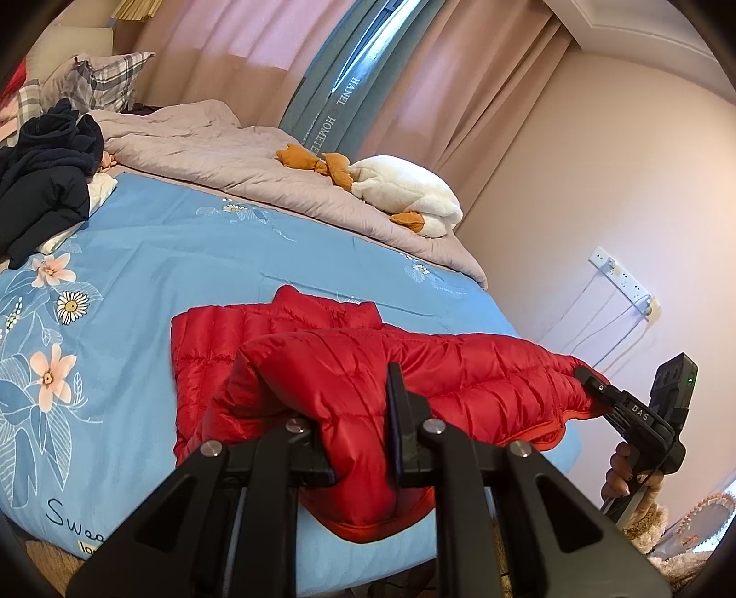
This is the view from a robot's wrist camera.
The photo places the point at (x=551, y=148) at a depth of 121.0 cm.
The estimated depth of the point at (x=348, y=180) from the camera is 95.1 cm.
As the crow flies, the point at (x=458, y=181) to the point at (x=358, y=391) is 179.5 cm.
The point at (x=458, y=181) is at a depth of 160.4 cm.
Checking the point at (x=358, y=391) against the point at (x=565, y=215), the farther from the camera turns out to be the point at (x=565, y=215).
